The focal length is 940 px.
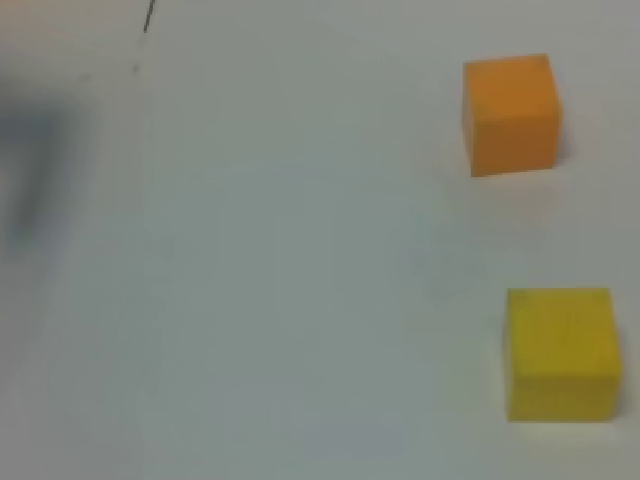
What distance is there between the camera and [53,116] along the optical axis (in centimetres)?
48.8

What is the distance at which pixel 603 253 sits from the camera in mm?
416

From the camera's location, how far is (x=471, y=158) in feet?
1.457

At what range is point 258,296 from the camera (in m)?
0.409

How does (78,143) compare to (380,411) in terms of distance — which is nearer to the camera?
(380,411)

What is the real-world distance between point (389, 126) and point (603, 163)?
0.104 meters

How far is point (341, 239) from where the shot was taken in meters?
0.429

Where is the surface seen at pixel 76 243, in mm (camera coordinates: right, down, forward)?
(-111, 2, 432)

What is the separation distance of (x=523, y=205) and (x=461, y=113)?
0.203 feet

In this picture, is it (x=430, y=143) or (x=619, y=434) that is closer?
(x=619, y=434)

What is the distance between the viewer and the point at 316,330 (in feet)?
1.301

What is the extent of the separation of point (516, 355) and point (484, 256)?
0.082 metres

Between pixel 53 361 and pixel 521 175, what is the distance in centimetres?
22.8

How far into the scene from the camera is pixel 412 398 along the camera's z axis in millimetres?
373

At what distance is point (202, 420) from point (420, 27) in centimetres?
26.4

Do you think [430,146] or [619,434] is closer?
[619,434]

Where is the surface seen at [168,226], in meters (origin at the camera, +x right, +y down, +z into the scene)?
(-0.070, -0.006, 0.437)

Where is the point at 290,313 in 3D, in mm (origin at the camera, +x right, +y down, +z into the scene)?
(-13, 32, 403)

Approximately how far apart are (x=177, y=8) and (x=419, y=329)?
25.6 cm

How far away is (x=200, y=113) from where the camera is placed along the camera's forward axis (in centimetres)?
48.7

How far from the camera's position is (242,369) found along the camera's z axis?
38.5 cm
